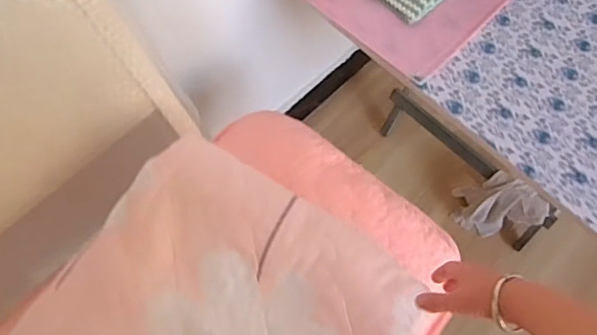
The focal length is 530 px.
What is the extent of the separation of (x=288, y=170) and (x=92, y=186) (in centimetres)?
43.4

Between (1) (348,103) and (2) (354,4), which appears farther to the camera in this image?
(1) (348,103)

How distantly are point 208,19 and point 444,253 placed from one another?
29.36 inches

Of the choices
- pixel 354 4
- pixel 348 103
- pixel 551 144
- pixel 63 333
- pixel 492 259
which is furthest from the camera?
pixel 348 103

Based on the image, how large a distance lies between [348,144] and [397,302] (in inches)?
33.15

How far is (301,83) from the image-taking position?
4.581 feet

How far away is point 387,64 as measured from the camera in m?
0.80

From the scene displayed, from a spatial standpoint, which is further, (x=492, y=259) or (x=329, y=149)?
(x=492, y=259)

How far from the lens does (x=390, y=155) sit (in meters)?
1.40

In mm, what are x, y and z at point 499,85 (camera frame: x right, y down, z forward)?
(303, -123, 761)

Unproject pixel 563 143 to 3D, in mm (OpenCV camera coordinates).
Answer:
(379, -33, 712)

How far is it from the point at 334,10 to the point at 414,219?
14.19 inches

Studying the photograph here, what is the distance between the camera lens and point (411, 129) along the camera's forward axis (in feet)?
4.55

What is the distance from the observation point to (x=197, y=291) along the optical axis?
644 mm

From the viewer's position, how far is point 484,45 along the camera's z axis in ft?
2.60

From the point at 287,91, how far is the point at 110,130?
0.66 meters

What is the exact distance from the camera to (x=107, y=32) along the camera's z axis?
0.67m

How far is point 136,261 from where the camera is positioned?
2.139ft

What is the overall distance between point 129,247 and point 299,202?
0.20 m

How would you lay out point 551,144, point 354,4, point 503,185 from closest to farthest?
point 551,144 < point 354,4 < point 503,185

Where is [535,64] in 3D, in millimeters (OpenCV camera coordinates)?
(368, -159, 772)

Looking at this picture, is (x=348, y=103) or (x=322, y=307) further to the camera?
(x=348, y=103)

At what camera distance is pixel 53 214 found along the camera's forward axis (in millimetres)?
991
